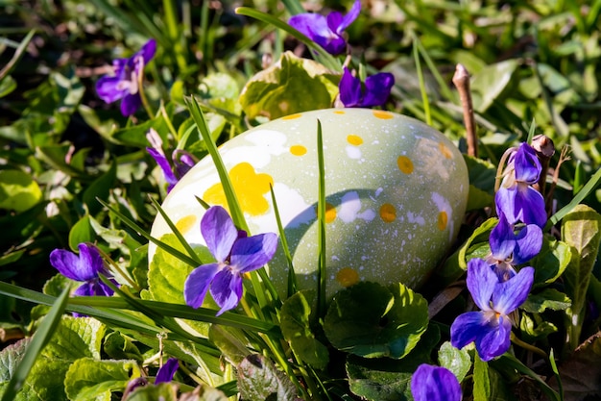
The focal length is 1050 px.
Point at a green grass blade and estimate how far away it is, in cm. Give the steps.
Position in the image: (321, 221)
Opposite edges: (319, 121), (323, 315)
Apparent size = √((323 − 319)² + (315 − 121)²) = 194 px
True size ≈ 3.5 cm
Depth = focal length × true size ÷ apparent size = 1050 × 3.5 ÷ 194 = 18.9 cm
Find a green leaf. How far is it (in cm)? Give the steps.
Position in the image: (376, 320)
Opposite edges: (324, 322), (427, 317)
Apparent size = √((427 − 324)² + (322 − 317)²) = 103 px
True size ≈ 1.9 cm
Depth = focal length × true size ÷ apparent size = 1050 × 1.9 ÷ 103 = 19.4 cm
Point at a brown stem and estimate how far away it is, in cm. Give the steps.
Position in the image: (467, 108)
Opposite edges: (459, 64), (475, 157)
Apparent size = √((475 − 459)² + (157 − 64)²) = 94 px
True size ≈ 2.0 cm
Depth = focal length × true size ÷ apparent size = 1050 × 2.0 ÷ 94 = 22.3 cm
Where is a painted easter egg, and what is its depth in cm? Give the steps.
Position in the image: (362, 195)
Opposite edges: (172, 189), (466, 201)
Apparent size = √((466 − 172)² + (201 − 189)²) = 294 px
True size ≈ 5.6 cm
Depth = focal length × true size ÷ apparent size = 1050 × 5.6 ÷ 294 = 20.0 cm
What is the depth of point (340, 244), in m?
0.196
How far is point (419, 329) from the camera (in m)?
0.193
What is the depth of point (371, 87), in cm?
24.3
